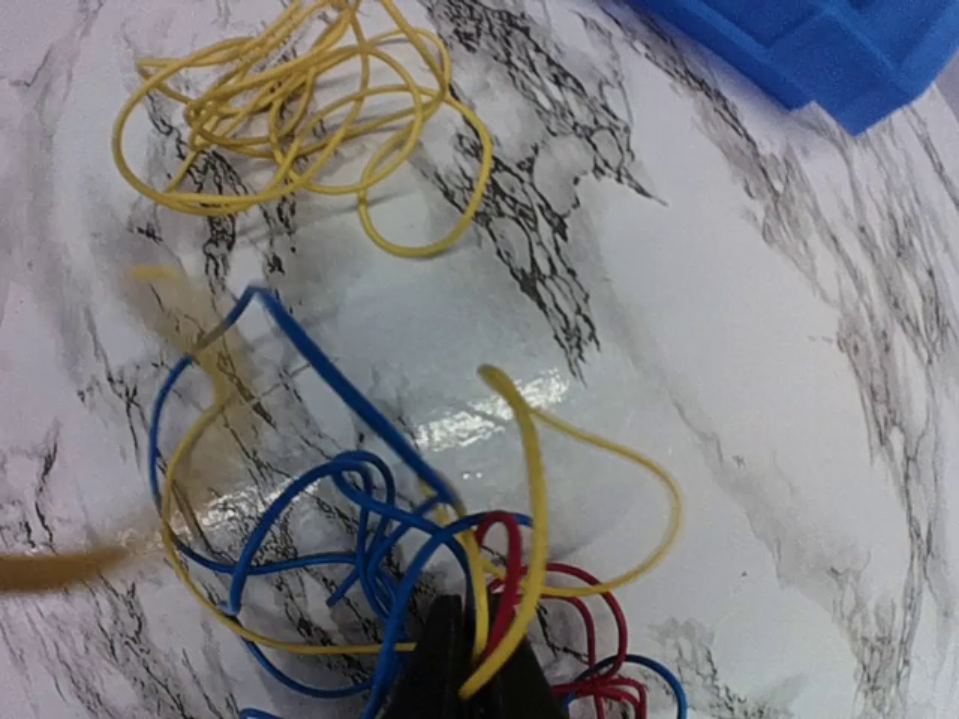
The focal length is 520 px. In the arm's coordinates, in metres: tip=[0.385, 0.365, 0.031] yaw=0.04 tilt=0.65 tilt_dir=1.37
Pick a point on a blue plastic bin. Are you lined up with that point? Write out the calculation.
Blue plastic bin: pixel (860, 59)
Where the gripper would land if lowered straight down: (472, 617)
Offset right in the picture ≈ 0.112 m
Offset up in the picture ≈ 0.137 m
Picture right, in the arm's axes = (cos(yaw), sin(yaw)) = (cos(0.04), sin(0.04)) = (0.999, 0.040)
Picture up, in the arm's axes = (-sin(yaw), cos(yaw)) = (-0.040, 0.999)
Move = offset right × picture right + offset up × picture up = 0.112 × (0.999, 0.040) + 0.137 × (-0.040, 0.999) = (0.106, 0.141) m
Goal = tip + move = (0.385, 0.365) + (0.106, 0.141) = (0.491, 0.506) m
Length of the move = √(0.106² + 0.141²) = 0.176 m
Lined up (within 0.02 m)? 0.176 ≥ 0.02, so no
